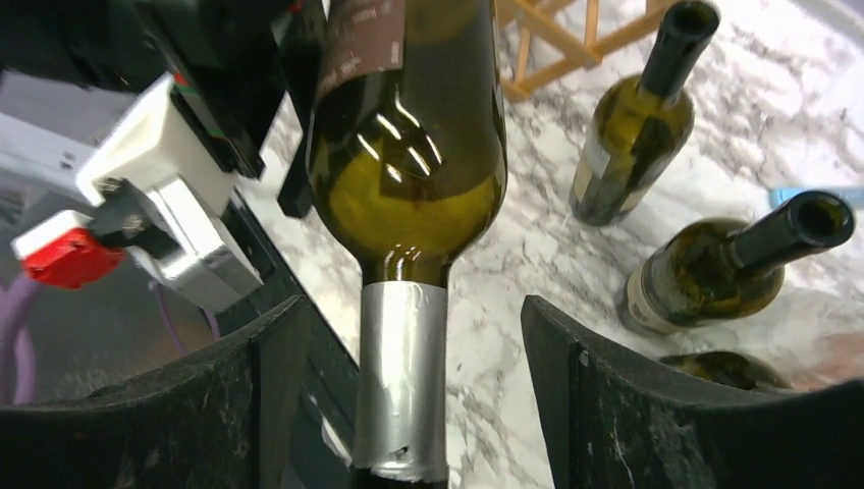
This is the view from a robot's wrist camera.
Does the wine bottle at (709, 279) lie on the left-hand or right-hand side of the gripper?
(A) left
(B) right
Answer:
(B) right
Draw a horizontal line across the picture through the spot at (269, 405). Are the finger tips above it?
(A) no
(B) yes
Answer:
(B) yes
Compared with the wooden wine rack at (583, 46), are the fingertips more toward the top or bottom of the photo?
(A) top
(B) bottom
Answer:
(B) bottom
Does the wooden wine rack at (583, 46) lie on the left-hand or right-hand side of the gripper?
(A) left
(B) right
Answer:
(B) right
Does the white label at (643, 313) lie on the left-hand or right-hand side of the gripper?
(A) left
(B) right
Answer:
(B) right
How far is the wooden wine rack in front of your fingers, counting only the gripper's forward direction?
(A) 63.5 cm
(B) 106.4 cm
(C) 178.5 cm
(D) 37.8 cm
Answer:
(D) 37.8 cm
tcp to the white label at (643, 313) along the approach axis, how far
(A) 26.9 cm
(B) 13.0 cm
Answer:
(B) 13.0 cm
